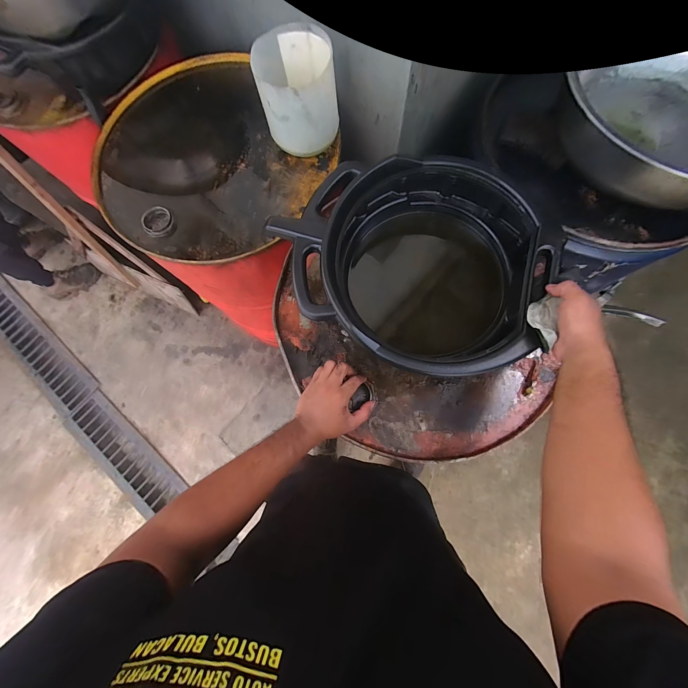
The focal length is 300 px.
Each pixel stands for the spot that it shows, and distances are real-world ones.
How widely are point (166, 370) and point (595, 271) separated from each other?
1730 mm

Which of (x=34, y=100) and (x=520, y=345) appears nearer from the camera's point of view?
(x=520, y=345)

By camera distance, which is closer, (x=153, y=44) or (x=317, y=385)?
(x=317, y=385)

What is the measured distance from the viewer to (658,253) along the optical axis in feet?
2.03

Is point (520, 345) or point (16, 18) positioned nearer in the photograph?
point (520, 345)

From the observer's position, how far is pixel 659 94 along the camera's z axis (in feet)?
2.35

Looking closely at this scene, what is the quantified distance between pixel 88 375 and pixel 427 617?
192.5 centimetres

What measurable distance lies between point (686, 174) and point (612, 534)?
2.012 ft

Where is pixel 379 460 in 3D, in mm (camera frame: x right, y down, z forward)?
(158, 519, 1329)

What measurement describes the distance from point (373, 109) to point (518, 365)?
2.163 ft

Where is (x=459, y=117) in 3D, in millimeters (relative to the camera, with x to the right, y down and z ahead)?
(318, -625, 822)

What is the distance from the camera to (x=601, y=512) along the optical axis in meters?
0.29

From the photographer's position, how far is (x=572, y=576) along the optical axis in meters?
0.28

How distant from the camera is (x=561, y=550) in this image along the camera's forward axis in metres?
0.30

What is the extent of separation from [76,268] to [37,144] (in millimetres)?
930

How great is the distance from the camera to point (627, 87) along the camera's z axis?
72.2cm

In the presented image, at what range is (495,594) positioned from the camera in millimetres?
1216

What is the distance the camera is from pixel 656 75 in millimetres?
730

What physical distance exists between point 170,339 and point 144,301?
31.5 centimetres

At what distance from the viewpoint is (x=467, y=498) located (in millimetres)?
1287

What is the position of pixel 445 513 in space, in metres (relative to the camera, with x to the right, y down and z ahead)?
(0.441, 0.737, 1.295)

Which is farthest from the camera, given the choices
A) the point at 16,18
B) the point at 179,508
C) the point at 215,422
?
the point at 215,422

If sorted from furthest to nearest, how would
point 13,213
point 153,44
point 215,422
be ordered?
1. point 13,213
2. point 215,422
3. point 153,44
